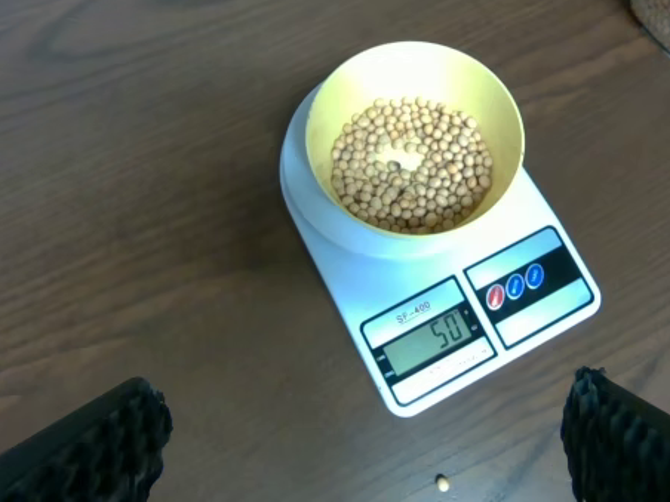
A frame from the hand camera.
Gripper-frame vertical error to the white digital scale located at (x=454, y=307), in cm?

For the arm to point straight at the white digital scale located at (x=454, y=307), its up/down shift in gripper coordinates is 9.7cm down.

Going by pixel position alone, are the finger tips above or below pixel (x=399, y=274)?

In the image, the finger tips are below pixel (x=399, y=274).

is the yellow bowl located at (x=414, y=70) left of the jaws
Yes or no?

no

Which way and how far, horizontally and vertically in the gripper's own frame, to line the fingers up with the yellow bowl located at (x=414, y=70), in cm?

The alignment correction needed for the yellow bowl located at (x=414, y=70) in the end effector's frame is 2.9cm right and 3.4cm up.

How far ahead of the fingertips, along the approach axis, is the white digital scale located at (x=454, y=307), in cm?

The white digital scale located at (x=454, y=307) lies ahead of the gripper tips, along the gripper axis, by 17.6cm.

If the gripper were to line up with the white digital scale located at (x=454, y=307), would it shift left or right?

Aligning the TCP with the white digital scale located at (x=454, y=307) requires a shift to the right.

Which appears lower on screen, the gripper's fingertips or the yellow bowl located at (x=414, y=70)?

In the photo, the gripper's fingertips appear lower than the yellow bowl located at (x=414, y=70).

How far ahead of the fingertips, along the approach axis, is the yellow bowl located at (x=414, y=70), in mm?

The remaining forward travel before the fingers are even with the yellow bowl located at (x=414, y=70) is 237mm.

